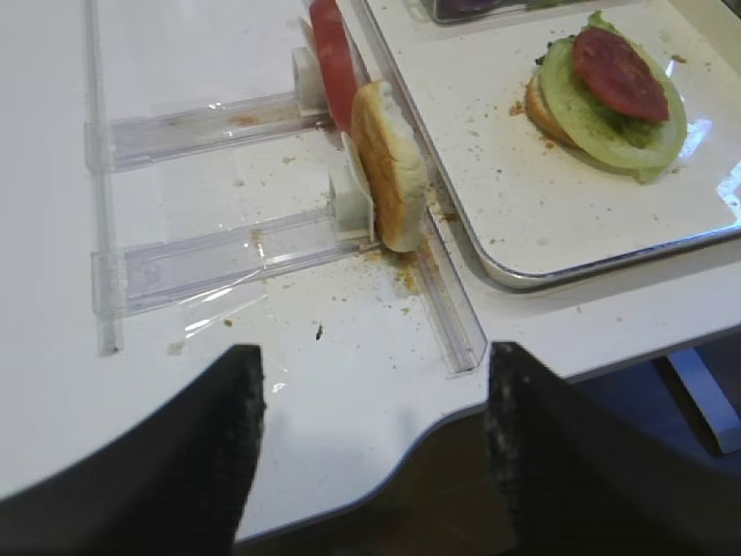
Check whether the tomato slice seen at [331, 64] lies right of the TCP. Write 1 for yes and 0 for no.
0
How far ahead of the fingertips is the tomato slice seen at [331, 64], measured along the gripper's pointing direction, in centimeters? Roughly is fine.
23 cm.
